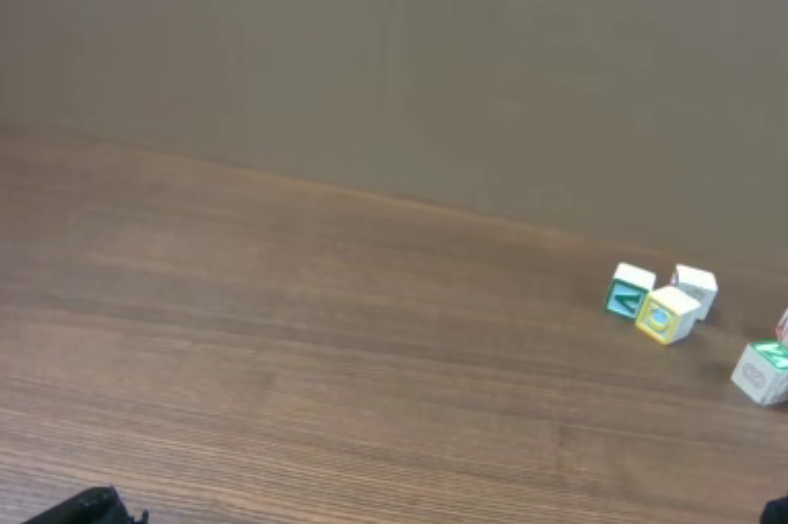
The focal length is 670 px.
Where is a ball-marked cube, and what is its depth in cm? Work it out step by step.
Pixel: (669, 312)
Edges: (644, 299), (690, 330)
Apparent size = √((690 − 644)² + (330 − 299)²) = 55 px
Actual size ≈ 4.1 cm
Distance = focal length × actual size ÷ apparent size = 670 × 4.1 ÷ 55 = 49.9 cm
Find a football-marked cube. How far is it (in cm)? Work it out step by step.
Pixel: (770, 368)
Edges: (751, 398), (785, 347)
Apparent size = √((785 − 751)² + (398 − 347)²) = 61 px
Actual size ≈ 4.2 cm
Distance = focal length × actual size ÷ apparent size = 670 × 4.2 ÷ 61 = 46.1 cm
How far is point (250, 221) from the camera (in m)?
0.533
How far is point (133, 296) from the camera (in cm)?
41.8
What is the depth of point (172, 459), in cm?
31.3
